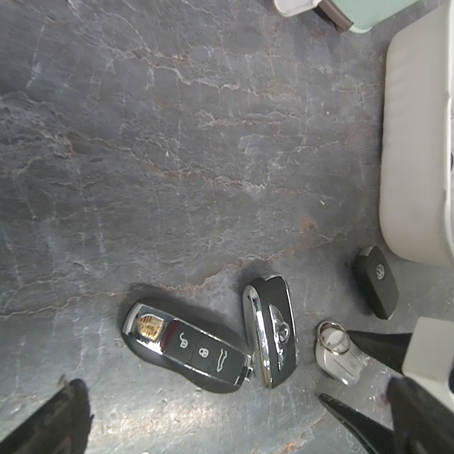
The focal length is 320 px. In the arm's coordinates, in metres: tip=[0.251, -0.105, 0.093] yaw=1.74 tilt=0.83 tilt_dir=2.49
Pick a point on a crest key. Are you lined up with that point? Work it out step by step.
Crest key: pixel (185, 350)
Where the gripper would land if lowered straight down: (144, 332)
Error right in the picture ≈ 0.020 m
Error up in the picture ≈ -0.010 m
Picture right, in the arm's axes = (cos(yaw), sin(yaw)) = (cos(1.74), sin(1.74)) = (-0.168, 0.986)
Picture up, in the arm's axes = (-sin(yaw), cos(yaw)) = (-0.986, -0.168)
Move = error right × picture right + error up × picture up = 0.020 × (-0.168, 0.986) + (-0.010) × (-0.986, -0.168) = (0.007, 0.021) m
Target = tip + move = (0.251, -0.105) + (0.007, 0.021) = (0.258, -0.084) m
Distance to move = √(0.007² + 0.021²) = 0.022 m
Lined up (within 0.02 m)? 0.022 ≥ 0.02, so no
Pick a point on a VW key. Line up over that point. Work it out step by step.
VW key: pixel (376, 282)
Where the gripper would land if lowered straight down: (144, 332)
Error right in the picture ≈ 0.202 m
Error up in the picture ≈ 0.005 m
Picture right, in the arm's axes = (cos(yaw), sin(yaw)) = (cos(1.74), sin(1.74)) = (-0.168, 0.986)
Picture up, in the arm's axes = (-sin(yaw), cos(yaw)) = (-0.986, -0.168)
Move = error right × picture right + error up × picture up = 0.202 × (-0.168, 0.986) + 0.005 × (-0.986, -0.168) = (-0.039, 0.198) m
Target = tip + move = (0.251, -0.105) + (-0.039, 0.198) = (0.212, 0.093) m
Distance to move = √((-0.039)² + 0.198²) = 0.202 m
Lined up already (within 0.02 m)? 0.202 ≥ 0.02, so no
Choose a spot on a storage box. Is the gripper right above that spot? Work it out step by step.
Storage box: pixel (411, 147)
Where the gripper would land if lowered straight down: (144, 332)
Error right in the picture ≈ 0.229 m
Error up in the picture ≈ 0.114 m
Picture right, in the arm's axes = (cos(yaw), sin(yaw)) = (cos(1.74), sin(1.74)) = (-0.168, 0.986)
Picture up, in the arm's axes = (-sin(yaw), cos(yaw)) = (-0.986, -0.168)
Move = error right × picture right + error up × picture up = 0.229 × (-0.168, 0.986) + 0.114 × (-0.986, -0.168) = (-0.151, 0.207) m
Target = tip + move = (0.251, -0.105) + (-0.151, 0.207) = (0.100, 0.102) m
Distance to move = √((-0.151)² + 0.207²) = 0.256 m
Lined up (within 0.02 m)? 0.256 ≥ 0.02, so no
